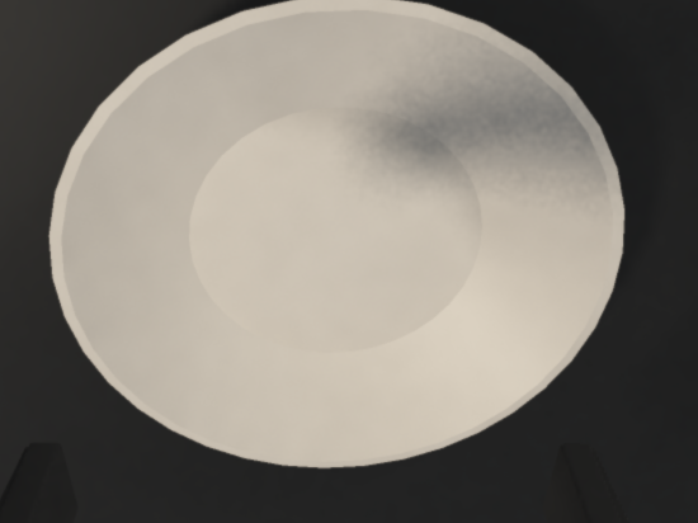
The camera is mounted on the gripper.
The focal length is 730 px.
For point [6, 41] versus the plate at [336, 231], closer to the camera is point [6, 41].
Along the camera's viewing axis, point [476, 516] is 12.0 inches out.
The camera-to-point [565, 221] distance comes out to 8.0 inches.
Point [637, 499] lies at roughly 12.0 inches from the camera.
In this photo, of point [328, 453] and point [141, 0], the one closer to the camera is point [141, 0].
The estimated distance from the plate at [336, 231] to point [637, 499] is 7.4 inches.
